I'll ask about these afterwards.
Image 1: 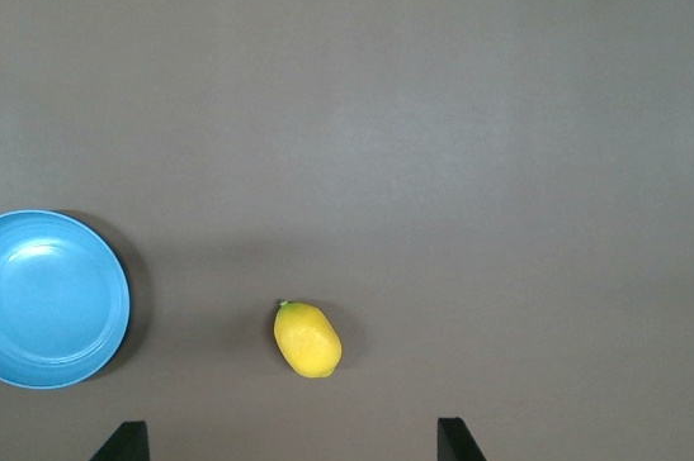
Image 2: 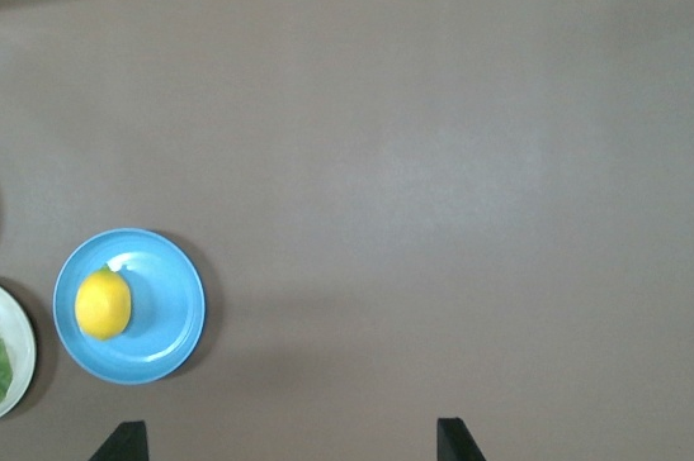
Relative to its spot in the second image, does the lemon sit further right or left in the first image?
Right.
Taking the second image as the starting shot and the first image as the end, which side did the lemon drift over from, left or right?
Left.
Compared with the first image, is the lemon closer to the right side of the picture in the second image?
No.
